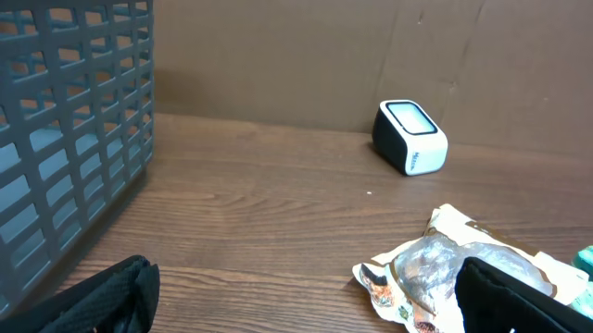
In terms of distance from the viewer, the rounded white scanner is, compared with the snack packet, farther.
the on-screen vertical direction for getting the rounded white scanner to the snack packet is down
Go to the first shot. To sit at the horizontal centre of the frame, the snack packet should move left.
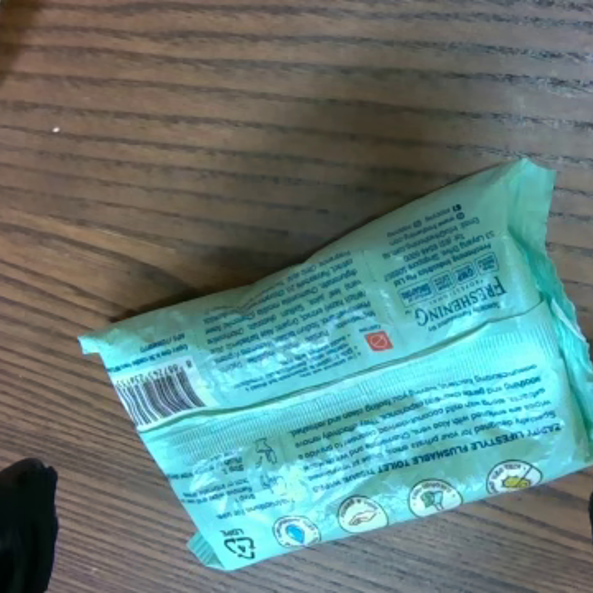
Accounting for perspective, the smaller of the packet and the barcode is the barcode.
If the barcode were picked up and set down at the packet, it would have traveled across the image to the right.
